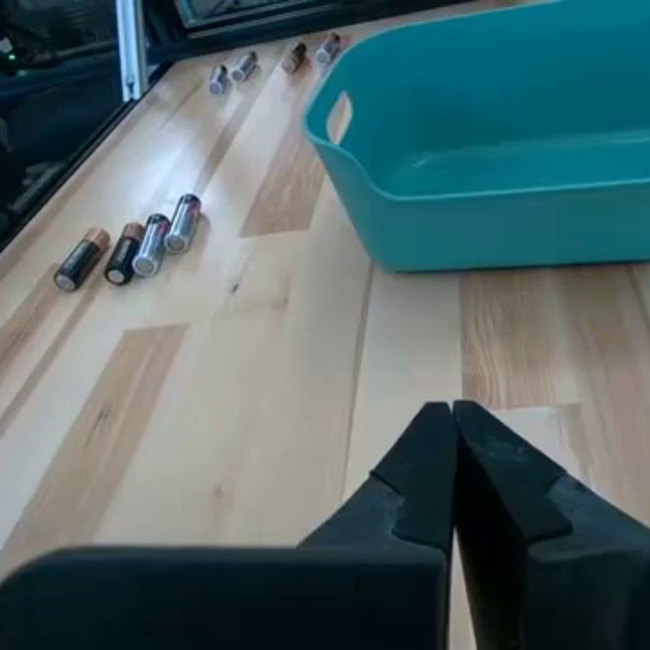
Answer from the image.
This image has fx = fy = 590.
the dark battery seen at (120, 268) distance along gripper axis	236 mm
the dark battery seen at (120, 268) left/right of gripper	left
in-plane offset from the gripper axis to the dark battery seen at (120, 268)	left: 170 mm / down: 29 mm
